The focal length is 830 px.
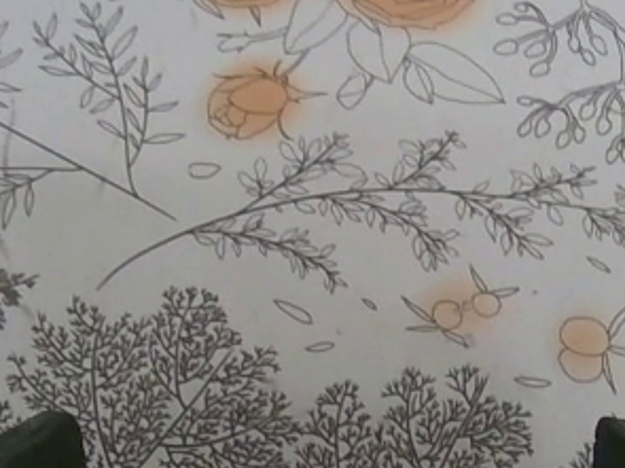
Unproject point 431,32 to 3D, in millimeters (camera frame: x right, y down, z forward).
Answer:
(29, -49, 209)

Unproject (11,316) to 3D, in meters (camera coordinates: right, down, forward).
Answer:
(-0.063, 0.017, 0.174)

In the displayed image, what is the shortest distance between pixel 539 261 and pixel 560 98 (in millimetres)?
44

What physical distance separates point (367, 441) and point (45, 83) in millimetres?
110

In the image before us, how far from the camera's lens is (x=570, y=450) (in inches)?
6.63

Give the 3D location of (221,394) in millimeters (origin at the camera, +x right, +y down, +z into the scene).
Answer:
(-19, 33, 169)

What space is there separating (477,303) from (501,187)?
0.029m

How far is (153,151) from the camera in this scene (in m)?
0.192

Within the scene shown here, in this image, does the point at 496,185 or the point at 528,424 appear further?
the point at 496,185

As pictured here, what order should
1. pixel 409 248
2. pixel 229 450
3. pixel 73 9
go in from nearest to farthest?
pixel 229 450
pixel 409 248
pixel 73 9

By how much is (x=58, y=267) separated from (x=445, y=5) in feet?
0.373

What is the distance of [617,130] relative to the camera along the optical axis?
0.201 meters

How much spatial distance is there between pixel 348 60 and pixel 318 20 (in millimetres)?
13

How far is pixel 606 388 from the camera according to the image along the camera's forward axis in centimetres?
17.4

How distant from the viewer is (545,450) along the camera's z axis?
16.8 centimetres

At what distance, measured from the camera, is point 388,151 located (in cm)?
19.5

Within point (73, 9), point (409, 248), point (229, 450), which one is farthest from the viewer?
point (73, 9)

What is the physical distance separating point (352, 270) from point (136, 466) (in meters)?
0.062

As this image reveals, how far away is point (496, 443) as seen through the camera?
168 millimetres

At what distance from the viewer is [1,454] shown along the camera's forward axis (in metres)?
0.117

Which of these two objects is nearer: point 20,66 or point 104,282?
point 104,282

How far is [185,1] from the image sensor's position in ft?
0.685
